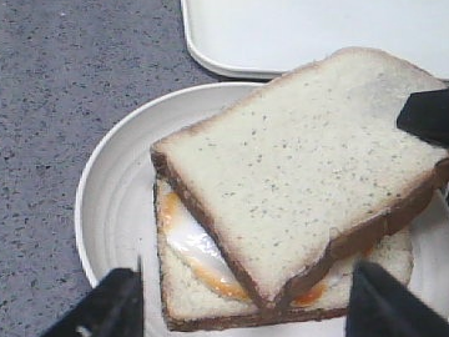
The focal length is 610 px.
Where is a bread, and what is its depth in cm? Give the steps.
Pixel: (301, 175)
Endpoints: (209, 233), (433, 78)
Size in the image = sqrt((433 - 209)**2 + (233 - 78)**2) = 272 px
Actual size ~ 14.0 cm
Distance from the camera = focal length * actual size / size in the image = 610 * 14.0 / 272 = 31.4 cm
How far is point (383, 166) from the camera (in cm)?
28.5
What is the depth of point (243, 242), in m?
0.272
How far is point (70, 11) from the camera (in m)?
0.439
